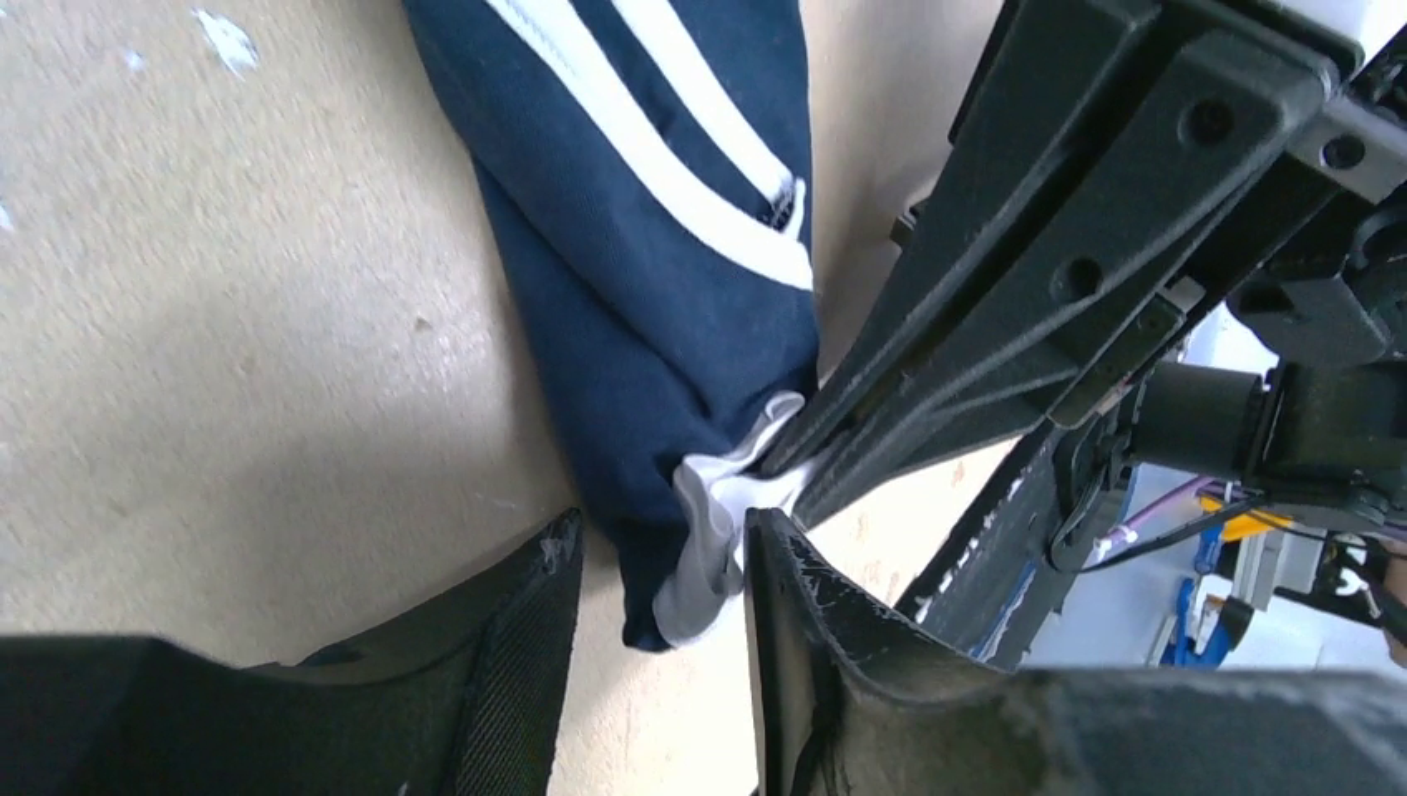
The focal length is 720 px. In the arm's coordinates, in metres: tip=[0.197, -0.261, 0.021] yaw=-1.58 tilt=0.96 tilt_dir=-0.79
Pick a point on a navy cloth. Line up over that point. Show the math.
Navy cloth: pixel (671, 339)
Spot straight below the gripper: (673, 523)
Gap right in the picture ≈ 0.000 m
Gap up in the picture ≈ 0.038 m
Picture right, in the arm's axes = (cos(yaw), sin(yaw)) = (cos(-1.58), sin(-1.58)) = (-0.009, -1.000)
Picture up, in the arm's axes = (-sin(yaw), cos(yaw)) = (1.000, -0.009)
Move = gap right · picture right + gap up · picture up = 0.000 · (-0.009, -1.000) + 0.038 · (1.000, -0.009) = (0.038, 0.000) m
New position = tip + move = (0.197, -0.261) + (0.038, 0.000) = (0.235, -0.261) m
Distance to move = √(0.038² + 0.000²) = 0.038 m
Lined up already (within 0.02 m)? 0.038 ≥ 0.02, so no
